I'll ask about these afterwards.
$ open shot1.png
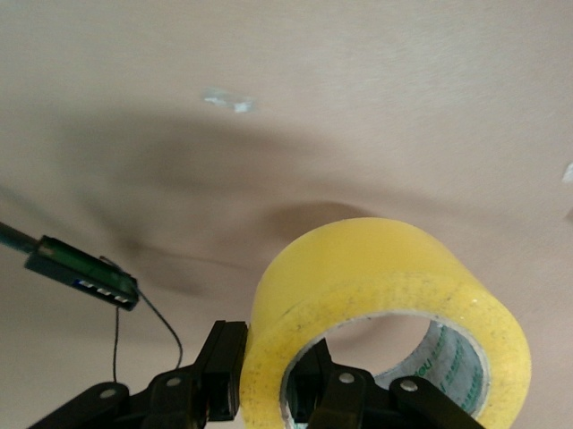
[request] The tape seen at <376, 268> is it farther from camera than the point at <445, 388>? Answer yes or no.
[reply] No
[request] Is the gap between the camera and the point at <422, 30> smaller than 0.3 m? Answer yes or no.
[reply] Yes
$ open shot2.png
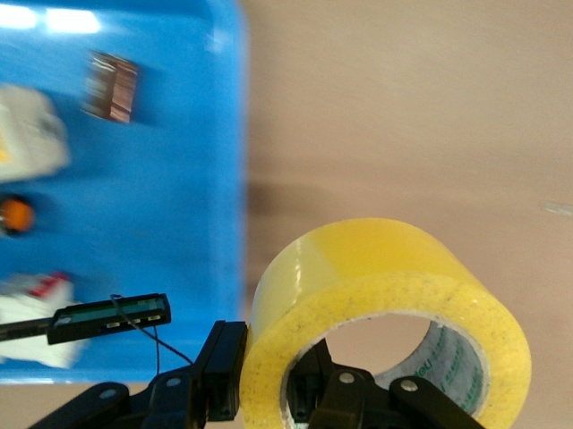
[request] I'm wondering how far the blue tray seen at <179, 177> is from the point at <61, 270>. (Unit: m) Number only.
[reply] 0.141
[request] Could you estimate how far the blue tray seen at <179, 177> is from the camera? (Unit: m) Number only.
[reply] 0.284
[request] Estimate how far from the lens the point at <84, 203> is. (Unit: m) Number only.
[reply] 0.287
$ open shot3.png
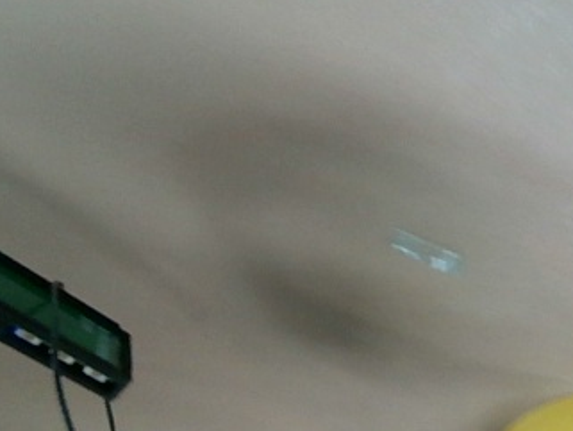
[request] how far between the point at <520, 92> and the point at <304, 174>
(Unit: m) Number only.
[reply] 0.085
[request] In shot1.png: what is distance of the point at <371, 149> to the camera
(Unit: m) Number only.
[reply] 0.197
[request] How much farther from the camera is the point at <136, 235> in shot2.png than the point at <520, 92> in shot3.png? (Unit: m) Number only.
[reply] 0.059
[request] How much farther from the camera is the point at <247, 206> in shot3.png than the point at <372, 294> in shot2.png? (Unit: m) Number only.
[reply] 0.168
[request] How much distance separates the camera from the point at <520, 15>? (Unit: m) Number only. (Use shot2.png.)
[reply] 0.258
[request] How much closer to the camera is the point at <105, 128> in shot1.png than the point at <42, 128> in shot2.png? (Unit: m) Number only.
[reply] 0.049
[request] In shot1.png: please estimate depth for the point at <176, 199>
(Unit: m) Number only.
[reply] 0.206
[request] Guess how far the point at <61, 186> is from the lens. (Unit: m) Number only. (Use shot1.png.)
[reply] 0.202
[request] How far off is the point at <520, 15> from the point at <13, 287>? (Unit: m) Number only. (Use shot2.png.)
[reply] 0.456
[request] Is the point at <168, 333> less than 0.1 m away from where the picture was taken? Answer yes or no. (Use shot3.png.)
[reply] No
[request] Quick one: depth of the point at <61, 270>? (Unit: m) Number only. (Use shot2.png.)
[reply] 0.308
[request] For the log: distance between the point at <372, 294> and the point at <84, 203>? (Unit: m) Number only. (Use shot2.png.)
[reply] 0.271
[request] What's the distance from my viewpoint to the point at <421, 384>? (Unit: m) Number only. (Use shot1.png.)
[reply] 0.099
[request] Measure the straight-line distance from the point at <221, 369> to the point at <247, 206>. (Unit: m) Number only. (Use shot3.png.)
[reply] 0.069
